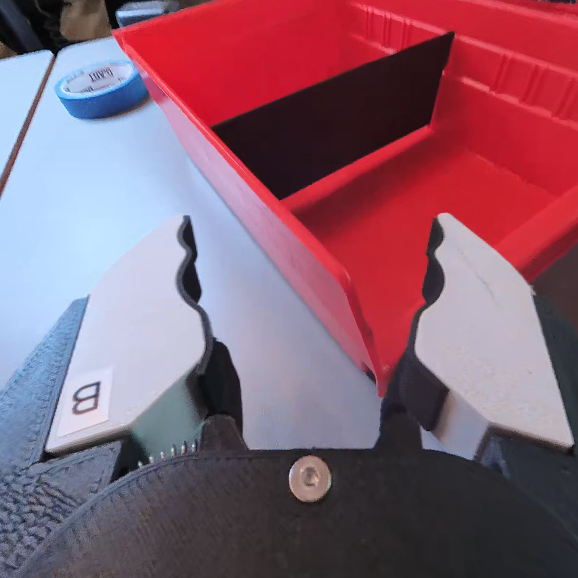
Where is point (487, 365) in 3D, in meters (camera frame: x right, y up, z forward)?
(0.040, -0.014, 0.070)

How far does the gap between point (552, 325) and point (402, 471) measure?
0.166 ft

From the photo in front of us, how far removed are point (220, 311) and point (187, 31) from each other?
0.738 feet

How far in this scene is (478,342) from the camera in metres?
0.074

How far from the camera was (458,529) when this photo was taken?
48 millimetres

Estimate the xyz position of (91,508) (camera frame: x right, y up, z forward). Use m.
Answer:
(-0.026, -0.028, 0.054)

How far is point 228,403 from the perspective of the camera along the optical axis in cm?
18.7

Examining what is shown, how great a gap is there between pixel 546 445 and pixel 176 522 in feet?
0.186

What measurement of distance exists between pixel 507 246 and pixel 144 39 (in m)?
0.289

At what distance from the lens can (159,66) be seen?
10.47 inches

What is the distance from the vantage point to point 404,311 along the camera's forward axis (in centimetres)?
20.0

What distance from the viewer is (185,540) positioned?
5.0cm

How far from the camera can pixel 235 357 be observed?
8.00 inches

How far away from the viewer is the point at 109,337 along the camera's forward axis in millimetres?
81

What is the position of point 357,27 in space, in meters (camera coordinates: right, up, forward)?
(0.065, 0.247, 0.293)

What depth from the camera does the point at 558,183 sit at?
8.45 inches
